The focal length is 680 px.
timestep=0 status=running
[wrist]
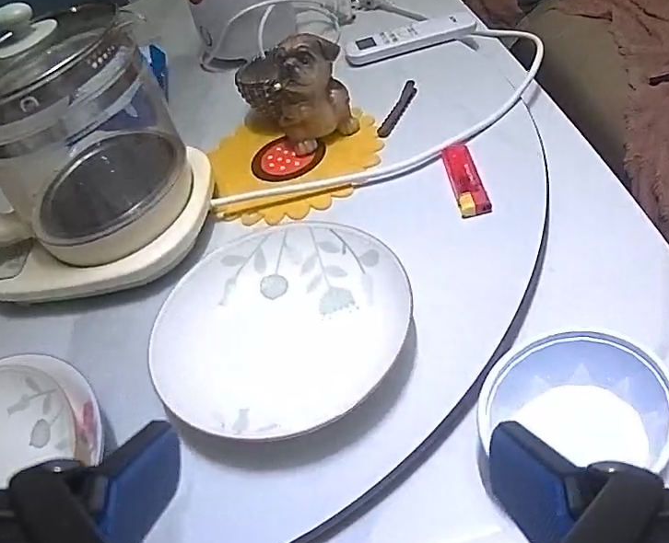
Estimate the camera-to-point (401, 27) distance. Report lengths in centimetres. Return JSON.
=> {"answer_cm": 72.6}
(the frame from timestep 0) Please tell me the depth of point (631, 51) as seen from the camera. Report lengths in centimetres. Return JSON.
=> {"answer_cm": 127.9}
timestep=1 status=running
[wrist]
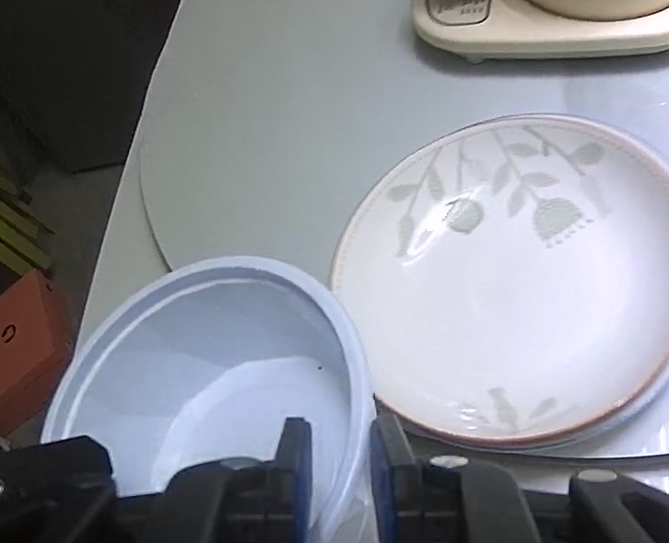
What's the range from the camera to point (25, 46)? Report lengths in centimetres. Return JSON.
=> {"answer_cm": 149.4}
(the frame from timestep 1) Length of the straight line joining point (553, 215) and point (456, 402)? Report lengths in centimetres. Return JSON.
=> {"answer_cm": 11.8}
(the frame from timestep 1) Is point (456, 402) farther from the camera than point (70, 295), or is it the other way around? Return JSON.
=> {"answer": "point (70, 295)"}
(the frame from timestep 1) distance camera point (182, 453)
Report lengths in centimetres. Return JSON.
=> {"answer_cm": 19.4}
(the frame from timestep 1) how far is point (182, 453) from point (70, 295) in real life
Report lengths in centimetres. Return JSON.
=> {"answer_cm": 160.8}
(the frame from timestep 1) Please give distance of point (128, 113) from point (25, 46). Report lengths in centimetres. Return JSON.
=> {"answer_cm": 32.7}
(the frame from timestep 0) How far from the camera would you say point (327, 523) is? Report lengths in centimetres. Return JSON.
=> {"answer_cm": 38.1}
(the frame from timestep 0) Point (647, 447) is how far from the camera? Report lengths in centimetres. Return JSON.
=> {"answer_cm": 37.8}
